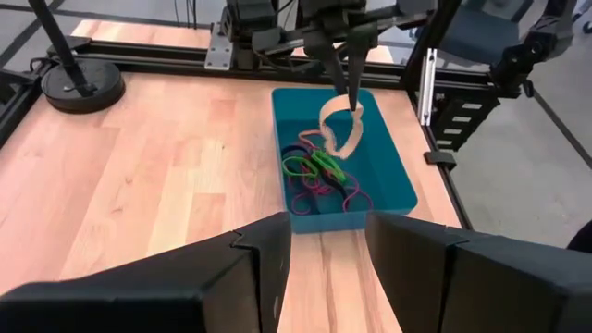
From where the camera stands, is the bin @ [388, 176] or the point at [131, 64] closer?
bin @ [388, 176]
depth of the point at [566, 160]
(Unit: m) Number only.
1.842
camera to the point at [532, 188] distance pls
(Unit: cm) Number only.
166.6
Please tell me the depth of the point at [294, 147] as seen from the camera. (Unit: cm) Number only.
51.8
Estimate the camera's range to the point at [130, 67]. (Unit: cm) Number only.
59.4
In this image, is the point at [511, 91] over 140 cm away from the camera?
No.
